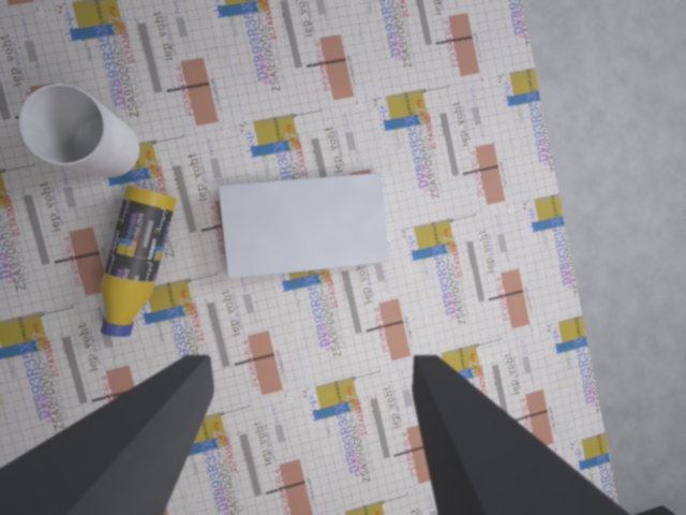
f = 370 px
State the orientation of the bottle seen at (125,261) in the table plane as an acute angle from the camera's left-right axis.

Around 75°

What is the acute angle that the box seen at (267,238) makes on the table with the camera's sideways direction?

Around 6°

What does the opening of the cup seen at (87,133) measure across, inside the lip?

Around 7.1 centimeters

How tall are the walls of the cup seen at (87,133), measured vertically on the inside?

Around 7.5 centimeters

